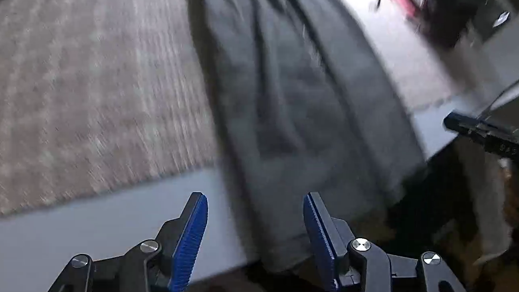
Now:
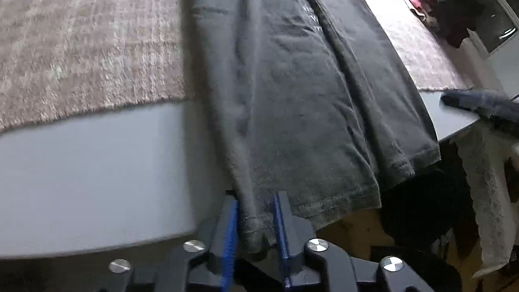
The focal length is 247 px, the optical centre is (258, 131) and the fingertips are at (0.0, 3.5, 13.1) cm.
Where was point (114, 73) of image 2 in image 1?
[152, 144]
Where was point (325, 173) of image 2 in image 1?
[337, 205]
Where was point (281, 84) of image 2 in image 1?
[295, 137]
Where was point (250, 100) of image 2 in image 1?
[272, 158]
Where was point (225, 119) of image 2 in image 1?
[251, 171]
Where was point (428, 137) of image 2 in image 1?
[418, 158]
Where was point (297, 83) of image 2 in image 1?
[309, 131]
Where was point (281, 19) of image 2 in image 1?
[290, 67]
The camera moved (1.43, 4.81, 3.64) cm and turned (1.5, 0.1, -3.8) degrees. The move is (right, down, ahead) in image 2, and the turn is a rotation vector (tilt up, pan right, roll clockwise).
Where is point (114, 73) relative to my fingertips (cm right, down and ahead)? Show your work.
In image 1: (152, 144)
Lens distortion: too large to triangulate
Depth ≈ 14.4 cm
Right of the camera ≈ -9.8 cm
Down from the camera ≈ -3.9 cm
Offset = (right, down, depth) − fingertips = (-9.8, -3.9, 14.4) − (0.0, 3.5, 13.1) = (-9.8, -7.4, 1.3) cm
Would the fingertips close on that exact spot? no
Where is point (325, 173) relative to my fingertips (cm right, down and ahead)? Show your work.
In image 1: (337, 205)
Lens distortion: too large to triangulate
Depth ≈ 16.3 cm
Right of the camera ≈ 4.6 cm
Down from the camera ≈ 2.9 cm
Offset = (right, down, depth) − fingertips = (4.6, 2.9, 16.3) − (0.0, 3.5, 13.1) = (4.6, -0.6, 3.2) cm
Would the fingertips close on that exact spot? no
